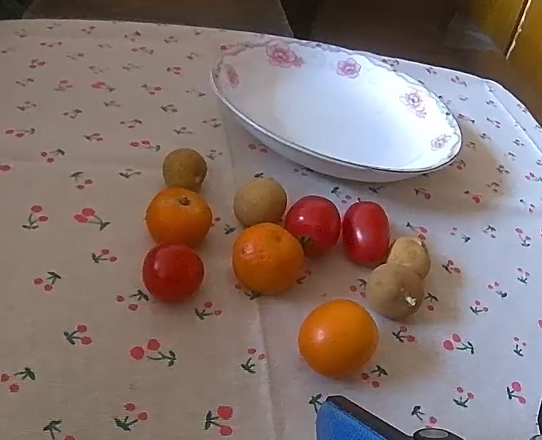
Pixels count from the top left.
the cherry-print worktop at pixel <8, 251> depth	0.238 m.
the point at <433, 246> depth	0.320 m.
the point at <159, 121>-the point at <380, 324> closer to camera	The point at <380, 324>.
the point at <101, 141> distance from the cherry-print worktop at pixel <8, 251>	0.108 m.
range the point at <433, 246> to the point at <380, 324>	0.080 m.
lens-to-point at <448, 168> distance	0.395 m.
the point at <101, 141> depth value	0.322 m.
